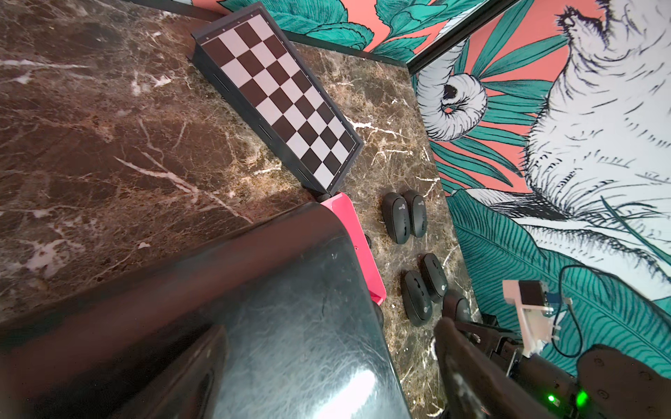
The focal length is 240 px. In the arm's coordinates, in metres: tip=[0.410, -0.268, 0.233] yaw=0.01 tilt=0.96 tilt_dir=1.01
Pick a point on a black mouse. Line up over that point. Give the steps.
Black mouse: at (413, 288)
Where the gripper would land: (293, 325)
Error right in the image ≈ 0.336 m
Error up in the image ≈ 0.003 m
Image right, in the arm's axes = (cos(yaw), sin(yaw)) = (cos(0.01), sin(0.01)) = (1.000, 0.010)
Image up, in the arm's axes = (-sin(yaw), cos(yaw)) = (-0.010, 1.000)
Move = error right × image right + error up × image up = 0.336 × (1.000, 0.010) + 0.003 × (-0.010, 1.000) = (0.336, 0.006) m
Goal = tip + move = (0.410, -0.268) + (0.336, 0.006) = (0.746, -0.262) m
Length of the move = √(0.336² + 0.006²) = 0.336 m
Already lined up (within 0.02 m)? 0.336 ≥ 0.02, so no
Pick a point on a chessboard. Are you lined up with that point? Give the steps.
Chessboard: at (243, 42)
Where the gripper would land: (293, 325)
Error right in the image ≈ -0.009 m
Error up in the image ≈ 0.294 m
Image right, in the arm's axes = (cos(yaw), sin(yaw)) = (cos(0.01), sin(0.01)) = (1.000, 0.010)
Image up, in the arm's axes = (-sin(yaw), cos(yaw)) = (-0.010, 1.000)
Move = error right × image right + error up × image up = -0.009 × (1.000, 0.010) + 0.294 × (-0.010, 1.000) = (-0.012, 0.294) m
Goal = tip + move = (0.410, -0.268) + (-0.012, 0.294) = (0.398, 0.026) m
Length of the move = √((-0.012)² + 0.294²) = 0.294 m
Lined up (within 0.02 m)? 0.294 ≥ 0.02, so no
